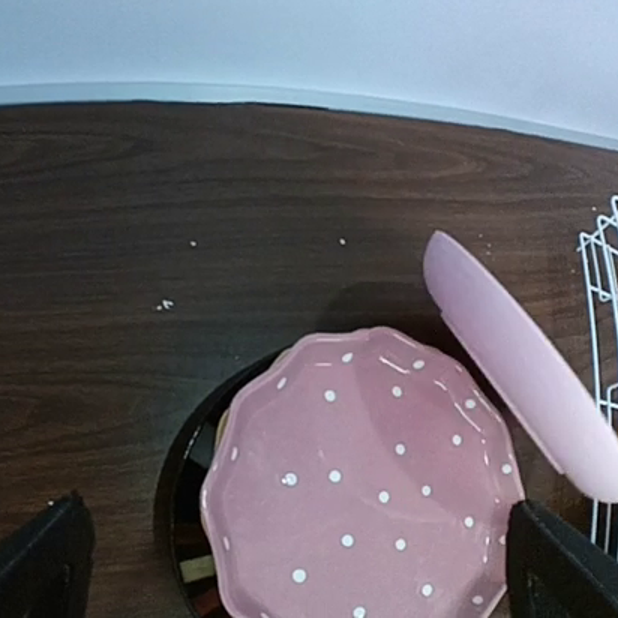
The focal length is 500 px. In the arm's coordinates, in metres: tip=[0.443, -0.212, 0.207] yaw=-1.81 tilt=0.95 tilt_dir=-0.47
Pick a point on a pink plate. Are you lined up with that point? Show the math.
Pink plate: at (362, 489)
Where the gripper would land if lowered straight down: (209, 525)
Error right in the image ≈ 0.083 m
Error up in the image ≈ 0.020 m
Image right, in the arm's axes = (cos(yaw), sin(yaw)) = (cos(-1.81), sin(-1.81)) = (-0.237, -0.972)
Image up, in the arm's axes = (-sin(yaw), cos(yaw)) = (0.972, -0.237)
Move = error right × image right + error up × image up = 0.083 × (-0.237, -0.972) + 0.020 × (0.972, -0.237) = (0.000, -0.085) m
New position = tip + move = (0.443, -0.212) + (0.000, -0.085) = (0.443, -0.297) m
Distance to move = √(0.000² + (-0.085)²) = 0.085 m
Lined up (within 0.02 m)? 0.085 ≥ 0.02, so no
